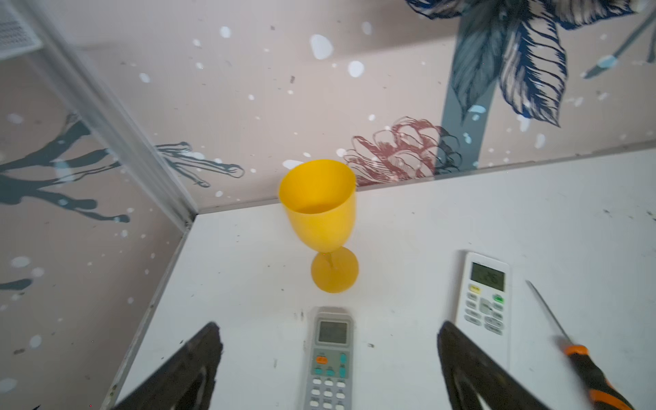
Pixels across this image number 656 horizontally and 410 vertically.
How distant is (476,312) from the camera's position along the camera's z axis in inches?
11.41

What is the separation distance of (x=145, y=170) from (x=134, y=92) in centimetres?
12.9

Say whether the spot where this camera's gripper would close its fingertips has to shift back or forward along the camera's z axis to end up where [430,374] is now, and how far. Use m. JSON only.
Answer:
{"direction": "forward", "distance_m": 0.164}

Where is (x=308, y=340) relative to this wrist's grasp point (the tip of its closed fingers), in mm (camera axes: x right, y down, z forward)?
(-24, 121, 206)

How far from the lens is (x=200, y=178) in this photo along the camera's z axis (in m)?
0.48

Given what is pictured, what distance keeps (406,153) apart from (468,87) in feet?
0.46

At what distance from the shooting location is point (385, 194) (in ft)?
1.48

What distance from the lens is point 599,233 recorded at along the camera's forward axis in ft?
1.10

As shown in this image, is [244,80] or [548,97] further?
[548,97]

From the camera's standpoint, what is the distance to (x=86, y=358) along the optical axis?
0.32 m

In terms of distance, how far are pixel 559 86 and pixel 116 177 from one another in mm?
768

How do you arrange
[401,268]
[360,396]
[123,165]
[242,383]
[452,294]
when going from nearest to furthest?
[360,396] < [242,383] < [452,294] < [401,268] < [123,165]

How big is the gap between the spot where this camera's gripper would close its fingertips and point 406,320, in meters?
0.25

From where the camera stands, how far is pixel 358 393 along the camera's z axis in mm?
257

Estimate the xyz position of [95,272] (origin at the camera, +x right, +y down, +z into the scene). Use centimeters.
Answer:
(-34.3, 10.1, 34.2)

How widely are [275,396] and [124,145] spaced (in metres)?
0.43

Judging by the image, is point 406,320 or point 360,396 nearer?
point 360,396

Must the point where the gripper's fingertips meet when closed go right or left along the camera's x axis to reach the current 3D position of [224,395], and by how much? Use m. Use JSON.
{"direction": "left", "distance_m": 0.121}

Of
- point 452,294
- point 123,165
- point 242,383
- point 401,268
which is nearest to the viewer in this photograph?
point 242,383

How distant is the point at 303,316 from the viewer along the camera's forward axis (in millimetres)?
322

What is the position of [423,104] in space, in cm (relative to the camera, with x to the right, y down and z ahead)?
(17.0, -15.7, 40.3)

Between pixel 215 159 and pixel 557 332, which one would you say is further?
pixel 215 159

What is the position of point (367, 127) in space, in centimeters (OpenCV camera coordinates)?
(7.6, -12.5, 42.5)

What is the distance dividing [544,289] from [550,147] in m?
0.31

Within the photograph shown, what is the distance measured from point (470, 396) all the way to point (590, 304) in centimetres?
34.4

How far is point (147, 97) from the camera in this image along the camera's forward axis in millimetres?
371

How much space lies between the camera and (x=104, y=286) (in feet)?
1.15
